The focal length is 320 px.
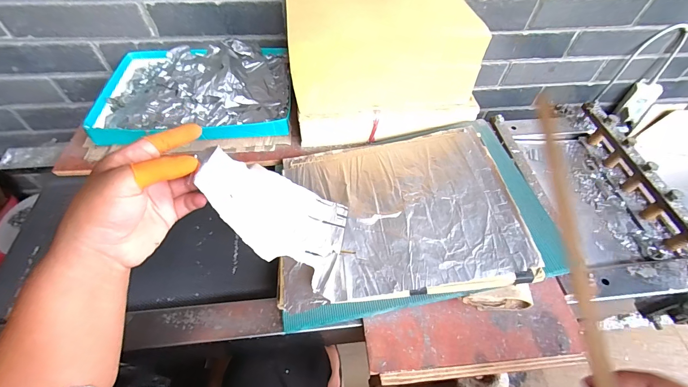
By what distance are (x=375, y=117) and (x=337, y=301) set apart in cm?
26.8

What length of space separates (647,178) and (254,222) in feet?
1.752

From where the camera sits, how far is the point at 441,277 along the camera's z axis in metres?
0.332

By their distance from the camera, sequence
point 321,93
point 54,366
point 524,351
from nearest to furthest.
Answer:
point 54,366
point 524,351
point 321,93

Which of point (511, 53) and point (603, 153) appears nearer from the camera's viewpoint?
point (603, 153)

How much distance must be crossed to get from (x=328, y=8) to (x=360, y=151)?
7.66 inches

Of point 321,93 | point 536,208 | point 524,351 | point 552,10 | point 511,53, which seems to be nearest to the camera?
point 524,351

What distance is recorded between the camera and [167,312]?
35.9 centimetres

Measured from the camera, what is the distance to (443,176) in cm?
40.6

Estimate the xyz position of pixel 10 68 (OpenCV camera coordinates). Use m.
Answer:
(-0.629, -0.235, 0.605)

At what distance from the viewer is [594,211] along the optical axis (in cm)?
47.2

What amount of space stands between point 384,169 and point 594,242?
0.305 m

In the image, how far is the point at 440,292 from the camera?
1.081ft

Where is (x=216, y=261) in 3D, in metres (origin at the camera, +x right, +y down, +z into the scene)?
(-0.165, 0.088, 0.417)

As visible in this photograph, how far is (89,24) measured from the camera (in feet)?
1.818

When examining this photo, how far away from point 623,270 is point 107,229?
22.04 inches

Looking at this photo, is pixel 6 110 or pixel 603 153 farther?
pixel 6 110

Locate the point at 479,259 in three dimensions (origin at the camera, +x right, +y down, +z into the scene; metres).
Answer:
(0.142, 0.069, 0.337)

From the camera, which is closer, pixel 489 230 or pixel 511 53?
pixel 489 230

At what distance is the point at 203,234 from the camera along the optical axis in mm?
436

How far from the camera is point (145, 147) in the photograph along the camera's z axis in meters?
0.286

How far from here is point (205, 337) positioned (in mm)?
349

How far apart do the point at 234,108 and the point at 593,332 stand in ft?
1.687
